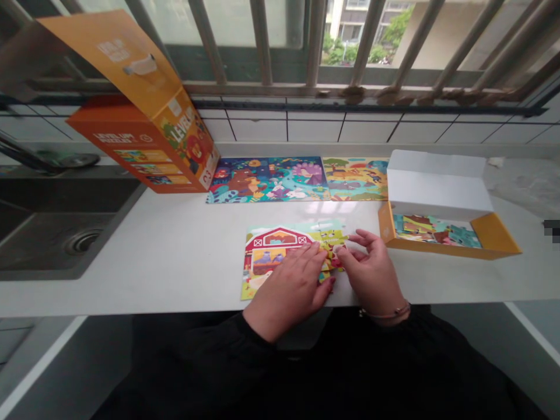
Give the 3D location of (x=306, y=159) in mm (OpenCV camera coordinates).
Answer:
(85, -212, 581)

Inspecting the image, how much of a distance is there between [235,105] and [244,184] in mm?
247

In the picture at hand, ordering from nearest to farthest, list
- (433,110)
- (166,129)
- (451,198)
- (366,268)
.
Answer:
(366,268), (166,129), (451,198), (433,110)

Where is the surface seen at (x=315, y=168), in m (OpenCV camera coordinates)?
(0.106, -0.163, 0.549)

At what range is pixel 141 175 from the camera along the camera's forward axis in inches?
17.42

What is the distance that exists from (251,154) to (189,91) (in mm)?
227

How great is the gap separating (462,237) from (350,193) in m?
0.27

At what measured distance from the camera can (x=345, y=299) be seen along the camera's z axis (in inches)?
12.22

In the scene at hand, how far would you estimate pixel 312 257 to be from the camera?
32.1 cm

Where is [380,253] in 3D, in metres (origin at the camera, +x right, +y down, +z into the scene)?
(0.161, 0.093, 0.283)

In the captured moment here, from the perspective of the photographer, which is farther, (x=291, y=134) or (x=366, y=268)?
(x=291, y=134)

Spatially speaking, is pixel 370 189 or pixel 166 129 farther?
pixel 370 189

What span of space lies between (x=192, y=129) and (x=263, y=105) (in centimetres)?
18.2

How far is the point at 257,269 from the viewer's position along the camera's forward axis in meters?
0.35

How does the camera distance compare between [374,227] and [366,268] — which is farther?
[374,227]

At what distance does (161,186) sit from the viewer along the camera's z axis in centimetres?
48.1

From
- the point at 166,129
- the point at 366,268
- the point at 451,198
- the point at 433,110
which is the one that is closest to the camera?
the point at 366,268

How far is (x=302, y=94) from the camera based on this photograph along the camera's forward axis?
43.2cm

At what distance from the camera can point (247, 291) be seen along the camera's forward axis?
12.99 inches

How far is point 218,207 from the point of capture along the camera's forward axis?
46.5 centimetres

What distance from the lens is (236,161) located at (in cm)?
59.0

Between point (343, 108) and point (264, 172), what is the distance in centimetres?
29.6

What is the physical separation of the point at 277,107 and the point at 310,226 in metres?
0.39
